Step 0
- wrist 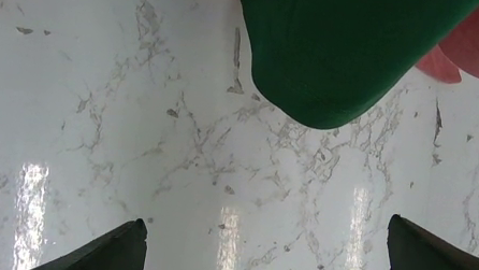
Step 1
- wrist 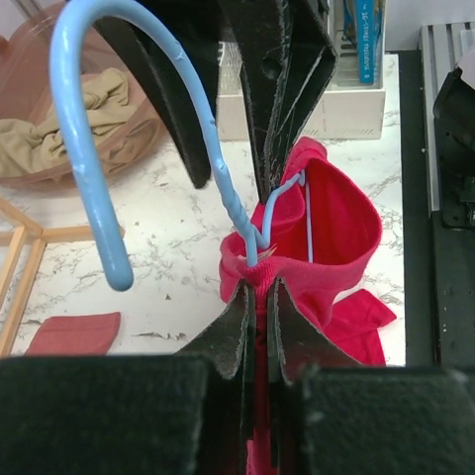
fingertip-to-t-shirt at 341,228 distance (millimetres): 122
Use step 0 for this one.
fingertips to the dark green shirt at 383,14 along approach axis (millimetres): 67
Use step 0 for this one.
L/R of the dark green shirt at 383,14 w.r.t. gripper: right
